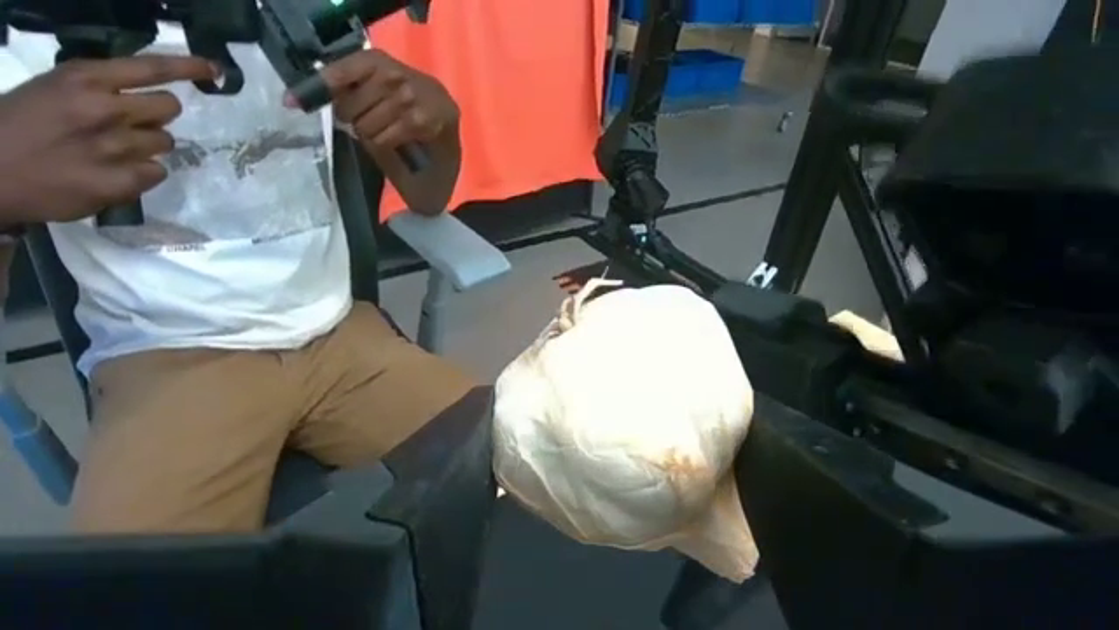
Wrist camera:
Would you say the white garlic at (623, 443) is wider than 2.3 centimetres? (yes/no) yes
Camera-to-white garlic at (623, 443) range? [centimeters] 8.5 centimetres
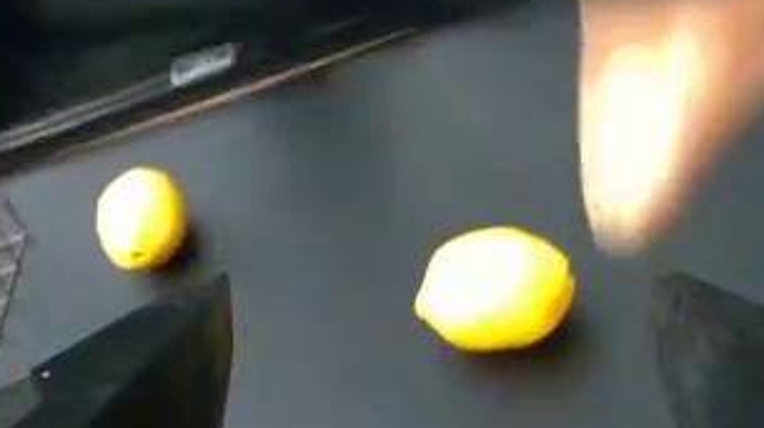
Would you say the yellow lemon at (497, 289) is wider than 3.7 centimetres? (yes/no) yes
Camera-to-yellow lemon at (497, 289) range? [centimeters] 35.3 centimetres
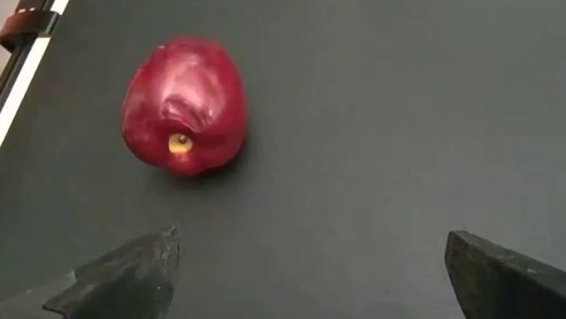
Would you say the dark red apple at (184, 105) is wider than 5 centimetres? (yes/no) yes
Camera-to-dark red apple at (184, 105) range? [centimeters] 19.2 centimetres
